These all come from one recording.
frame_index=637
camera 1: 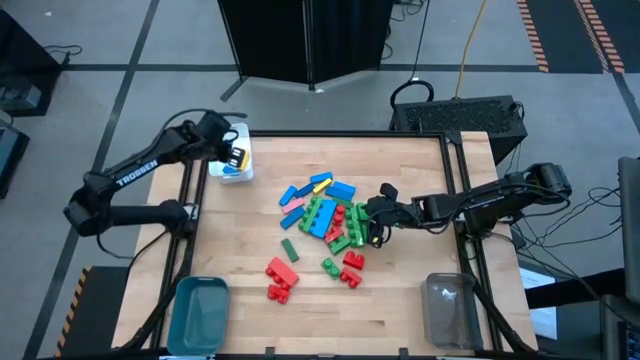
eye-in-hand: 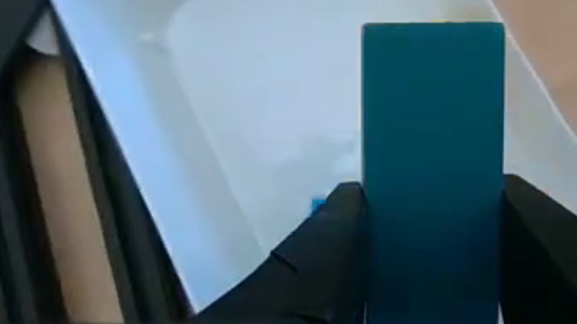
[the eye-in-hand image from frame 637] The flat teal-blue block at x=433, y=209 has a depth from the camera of 94 millimetres.
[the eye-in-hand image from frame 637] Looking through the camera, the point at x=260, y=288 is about 69 millimetres away.
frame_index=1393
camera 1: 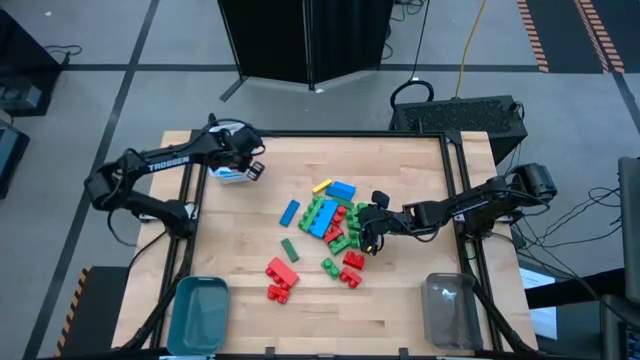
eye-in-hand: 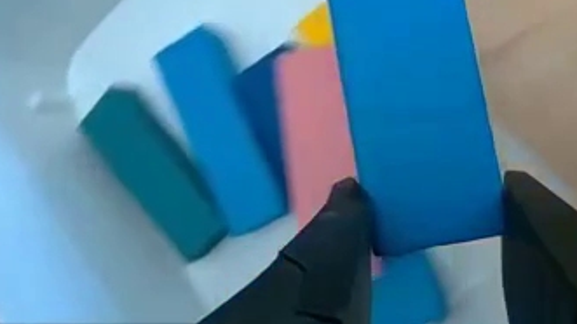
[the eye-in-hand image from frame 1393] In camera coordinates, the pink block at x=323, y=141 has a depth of 182 millimetres.
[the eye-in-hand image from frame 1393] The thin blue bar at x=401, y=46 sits 95 millimetres from the camera.
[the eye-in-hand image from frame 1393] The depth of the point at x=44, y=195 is 215 millimetres.
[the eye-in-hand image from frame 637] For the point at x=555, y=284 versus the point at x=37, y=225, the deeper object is the point at x=37, y=225.
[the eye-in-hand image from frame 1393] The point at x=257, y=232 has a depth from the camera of 227 millimetres.
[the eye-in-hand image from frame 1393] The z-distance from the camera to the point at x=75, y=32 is 246 millimetres.
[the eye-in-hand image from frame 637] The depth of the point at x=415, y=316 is 97 millimetres.
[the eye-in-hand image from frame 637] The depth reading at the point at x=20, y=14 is 268 millimetres.
